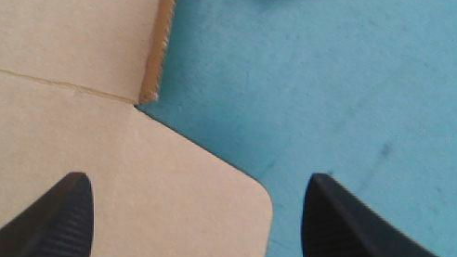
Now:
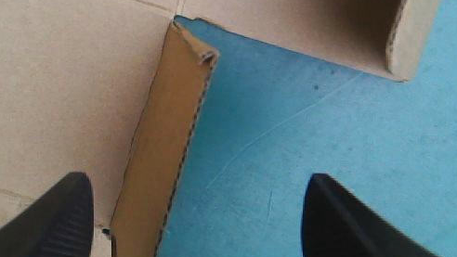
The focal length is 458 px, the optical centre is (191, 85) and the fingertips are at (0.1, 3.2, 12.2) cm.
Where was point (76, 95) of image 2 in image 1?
[110, 13]
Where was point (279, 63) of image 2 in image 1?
out of view
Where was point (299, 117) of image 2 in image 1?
[261, 18]
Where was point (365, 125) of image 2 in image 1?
[306, 20]
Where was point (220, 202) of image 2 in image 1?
[214, 84]
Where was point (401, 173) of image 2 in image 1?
[335, 51]
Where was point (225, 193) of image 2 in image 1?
[216, 77]
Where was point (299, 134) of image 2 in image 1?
[263, 30]
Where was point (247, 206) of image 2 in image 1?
[232, 84]
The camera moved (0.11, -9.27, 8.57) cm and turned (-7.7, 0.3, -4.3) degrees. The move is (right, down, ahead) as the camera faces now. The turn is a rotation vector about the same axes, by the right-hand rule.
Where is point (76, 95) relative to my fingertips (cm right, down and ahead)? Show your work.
Match in image 1: (110, 13)
Lens distortion: small
Without the rotation = (110, 13) rotated by (7.7, -0.3, 4.3) degrees = (113, -58)
Disparity in y = -58 − 95 = -153 px
Pixels from centre = -58 − 85 = -143 px
Depth = (focal length × move down − pixels from centre × move ahead) ÷ disparity = (458 × (-9.27) − (-143) × 8.57) ÷ (-153) = (-4245.66 − (-1225.51)) ÷ (-153) = -3020.15 ÷ (-153) = 19.7 cm
Right of the camera = (x − centre x) × depth ÷ focal length = (76 − 191) × 19.7 ÷ 458 = -4.9 cm
Down from the camera = (y − centre y) × depth ÷ focal length = (95 − 85) × 19.7 ÷ 458 = 0.4 cm
From the fingertips = (right, down, depth) − fingertips = (-4.9, 0.4, 19.7) − (0.1, 3.2, 12.2) = (-5.0, -2.8, 7.5) cm
Would the fingertips close on that exact spot? no
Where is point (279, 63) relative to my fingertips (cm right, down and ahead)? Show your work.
Match in image 1: out of view, so can't triangulate
Depth ≈ 19.7 cm
Right of the camera = (x − centre x) × depth ÷ focal length = (279 − 191) × 19.7 ÷ 458 = 3.8 cm
Down from the camera = (y − centre y) × depth ÷ focal length = (63 − 85) × 19.7 ÷ 458 = -0.9 cm
From the fingertips = (right, down, depth) − fingertips = (3.8, -0.9, 19.7) − (0.1, 3.2, 12.2) = (3.7, -4.1, 7.5) cm
Would the fingertips close on that exact spot? no
